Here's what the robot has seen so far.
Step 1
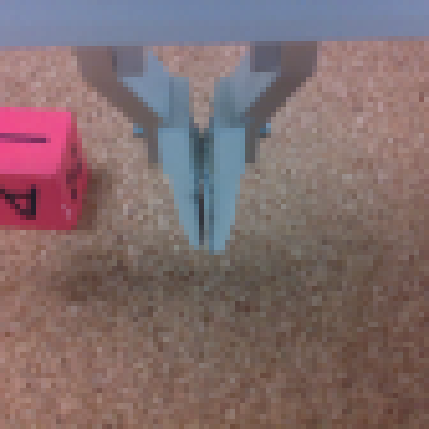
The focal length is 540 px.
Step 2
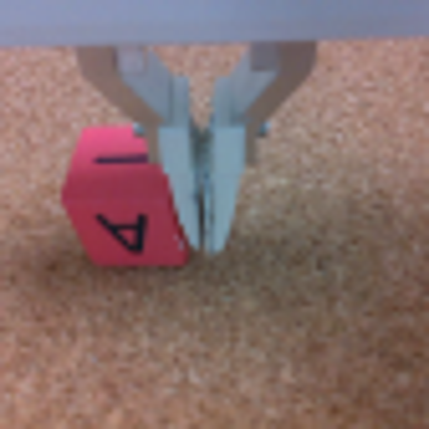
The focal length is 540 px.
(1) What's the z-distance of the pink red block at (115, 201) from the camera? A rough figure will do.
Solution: 16 cm.
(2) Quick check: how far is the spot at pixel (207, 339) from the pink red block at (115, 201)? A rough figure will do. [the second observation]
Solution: 5 cm.
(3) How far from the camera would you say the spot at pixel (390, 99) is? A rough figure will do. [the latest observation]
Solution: 24 cm.
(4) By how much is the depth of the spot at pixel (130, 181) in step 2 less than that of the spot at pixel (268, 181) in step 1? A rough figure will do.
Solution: 9 cm.
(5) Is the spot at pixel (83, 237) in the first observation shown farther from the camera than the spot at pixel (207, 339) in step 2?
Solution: Yes.
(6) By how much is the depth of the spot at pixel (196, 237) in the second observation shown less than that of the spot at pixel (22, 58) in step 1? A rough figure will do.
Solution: 4 cm.
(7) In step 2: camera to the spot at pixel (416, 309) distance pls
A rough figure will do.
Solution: 18 cm.
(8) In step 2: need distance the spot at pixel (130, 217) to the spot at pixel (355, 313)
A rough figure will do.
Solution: 8 cm.
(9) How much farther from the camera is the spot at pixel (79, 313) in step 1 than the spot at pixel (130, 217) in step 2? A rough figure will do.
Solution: 4 cm.
